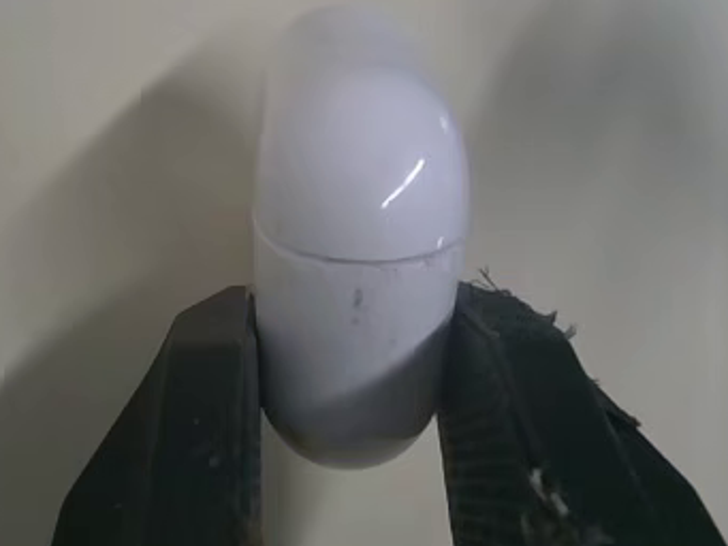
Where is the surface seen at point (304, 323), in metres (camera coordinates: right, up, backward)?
(-0.006, -0.005, -0.079)

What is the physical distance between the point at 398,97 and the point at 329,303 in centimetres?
2.1

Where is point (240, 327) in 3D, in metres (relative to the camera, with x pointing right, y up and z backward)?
(-0.012, -0.005, -0.081)

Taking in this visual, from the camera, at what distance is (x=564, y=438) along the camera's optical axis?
2.72 inches

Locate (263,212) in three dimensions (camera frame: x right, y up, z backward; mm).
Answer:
(-10, 6, -79)

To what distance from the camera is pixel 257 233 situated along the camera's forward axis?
0.081 meters

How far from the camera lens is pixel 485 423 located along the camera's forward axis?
0.074 meters

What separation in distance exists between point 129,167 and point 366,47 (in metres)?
0.042

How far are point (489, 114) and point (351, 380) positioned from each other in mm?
128

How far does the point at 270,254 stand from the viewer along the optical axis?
0.261ft

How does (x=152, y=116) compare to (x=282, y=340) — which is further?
(x=152, y=116)

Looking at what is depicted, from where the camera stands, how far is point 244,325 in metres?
0.082

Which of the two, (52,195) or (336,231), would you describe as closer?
(336,231)

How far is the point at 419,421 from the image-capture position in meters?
0.086

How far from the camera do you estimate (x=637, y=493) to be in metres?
0.066

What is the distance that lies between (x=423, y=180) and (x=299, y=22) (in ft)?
0.090

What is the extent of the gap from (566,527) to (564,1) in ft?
0.732

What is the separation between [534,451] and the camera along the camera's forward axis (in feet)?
0.223

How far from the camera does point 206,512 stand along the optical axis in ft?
0.207

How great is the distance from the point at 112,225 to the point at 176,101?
24 millimetres
